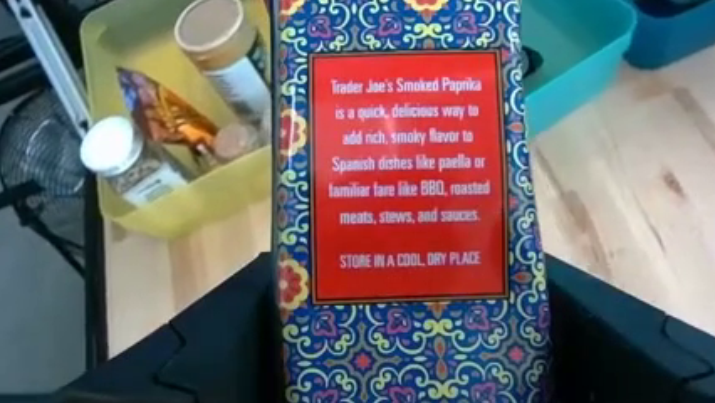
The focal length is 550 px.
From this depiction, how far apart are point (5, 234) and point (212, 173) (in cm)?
163.3

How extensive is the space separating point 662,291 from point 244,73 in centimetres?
33.2

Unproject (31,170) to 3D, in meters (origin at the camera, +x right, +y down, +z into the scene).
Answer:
(-0.670, -0.064, 1.115)

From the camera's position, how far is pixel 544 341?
7.8 centimetres

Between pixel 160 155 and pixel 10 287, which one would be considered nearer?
pixel 160 155

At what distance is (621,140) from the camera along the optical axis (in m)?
0.400

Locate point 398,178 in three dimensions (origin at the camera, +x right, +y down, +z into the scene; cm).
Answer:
(0.6, -0.3, 8.0)

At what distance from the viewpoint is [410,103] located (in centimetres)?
8.1

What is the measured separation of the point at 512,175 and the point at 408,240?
1.8 cm

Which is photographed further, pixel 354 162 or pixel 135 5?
pixel 135 5

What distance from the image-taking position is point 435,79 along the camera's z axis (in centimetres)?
8.1

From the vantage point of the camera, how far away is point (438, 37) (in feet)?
0.269

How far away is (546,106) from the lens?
1.268ft

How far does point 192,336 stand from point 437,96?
4.8 cm

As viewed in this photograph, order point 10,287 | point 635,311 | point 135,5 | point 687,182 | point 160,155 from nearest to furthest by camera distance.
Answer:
point 635,311, point 687,182, point 160,155, point 135,5, point 10,287

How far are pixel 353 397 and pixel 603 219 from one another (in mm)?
349

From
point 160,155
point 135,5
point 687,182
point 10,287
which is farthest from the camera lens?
point 10,287

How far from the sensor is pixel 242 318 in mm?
78

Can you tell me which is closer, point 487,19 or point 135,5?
point 487,19

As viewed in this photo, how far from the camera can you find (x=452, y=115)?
0.265ft

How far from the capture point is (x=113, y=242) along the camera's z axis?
1.607 feet

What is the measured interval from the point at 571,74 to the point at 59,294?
1.564 meters

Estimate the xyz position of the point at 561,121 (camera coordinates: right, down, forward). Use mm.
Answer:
(157, -61, 420)
